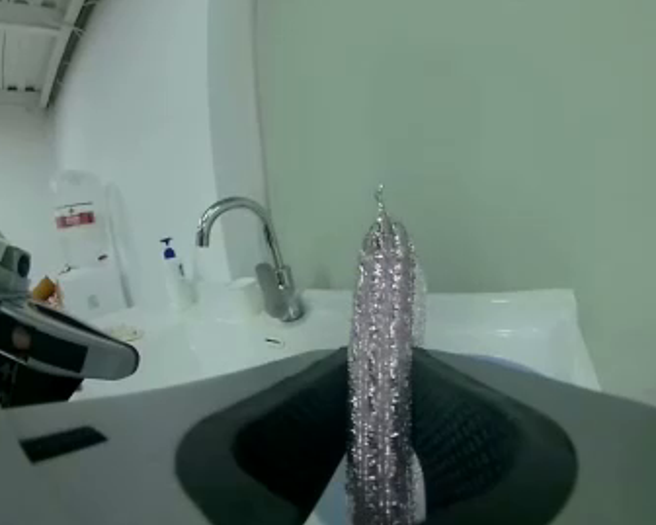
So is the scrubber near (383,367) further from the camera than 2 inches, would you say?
yes
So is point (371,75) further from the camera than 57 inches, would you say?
no
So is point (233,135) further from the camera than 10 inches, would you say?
yes
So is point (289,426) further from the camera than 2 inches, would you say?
yes
